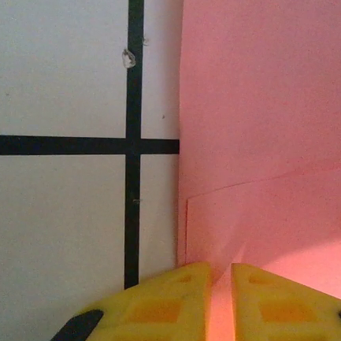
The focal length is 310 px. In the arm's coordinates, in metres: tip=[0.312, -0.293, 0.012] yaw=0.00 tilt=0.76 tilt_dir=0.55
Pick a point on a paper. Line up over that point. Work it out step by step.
Paper: pixel (295, 106)
Spot straight below the gripper: (214, 274)
Offset right in the picture ≈ 0.036 m
Offset up in the picture ≈ 0.053 m
Picture right, in the arm's axes = (cos(yaw), sin(yaw)) = (cos(0.00), sin(0.00)) = (1.000, 0.000)
Picture up, in the arm's axes = (-sin(yaw), cos(yaw)) = (0.000, 1.000)
Move = offset right × picture right + offset up × picture up = 0.036 × (1.000, 0.000) + 0.053 × (0.000, 1.000) = (0.036, 0.053) m
Goal = tip + move = (0.312, -0.293) + (0.036, 0.053) = (0.348, -0.240) m
Distance to move = √(0.036² + 0.053²) = 0.064 m
Lined up to begin with (within 0.02 m)? 0.064 ≥ 0.02, so no
